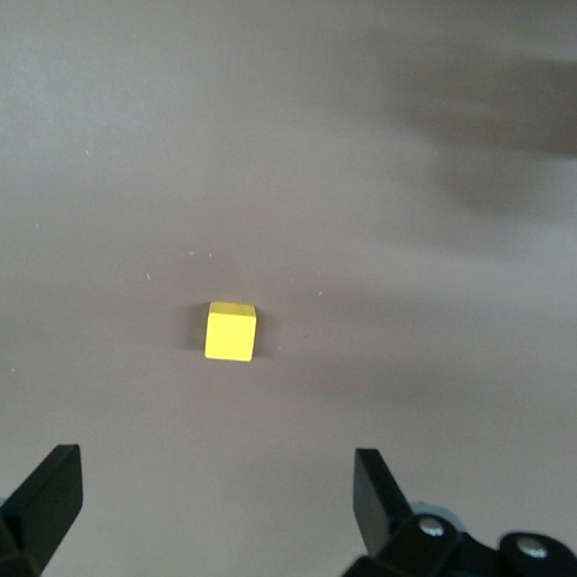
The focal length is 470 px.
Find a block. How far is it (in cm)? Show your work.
Pixel: (228, 331)
Edge pixels: (205, 329), (256, 334)
Span in the image = sqrt((256 - 205)^2 + (334 - 329)^2) = 51 px
Real span: about 5.2 cm
Depth = focal length * real span / span in the image = 470 * 5.2 / 51 = 47.9 cm
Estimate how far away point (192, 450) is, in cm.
56.5
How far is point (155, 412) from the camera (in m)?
0.551
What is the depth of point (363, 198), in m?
0.504
